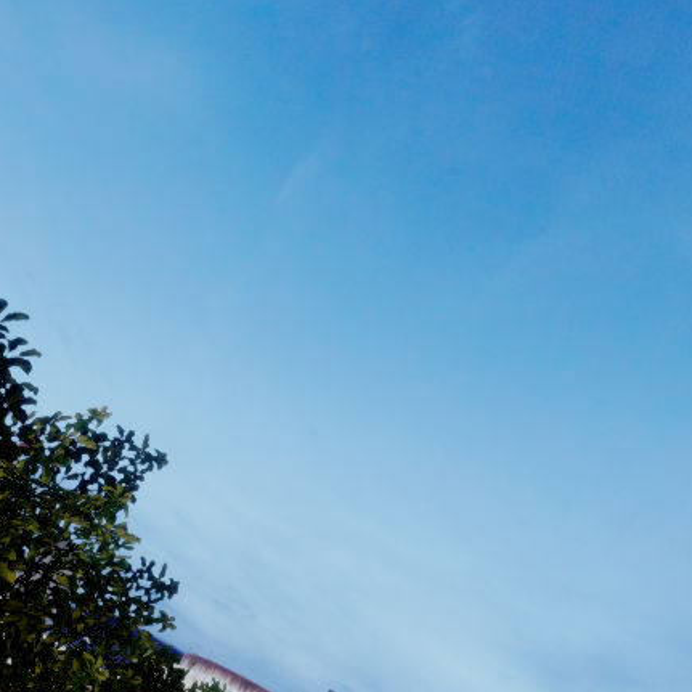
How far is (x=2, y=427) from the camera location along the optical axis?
161 inches

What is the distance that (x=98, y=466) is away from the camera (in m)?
6.00

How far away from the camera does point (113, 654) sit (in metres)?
6.68

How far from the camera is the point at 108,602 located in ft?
13.9

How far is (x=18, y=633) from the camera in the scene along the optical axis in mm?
4180
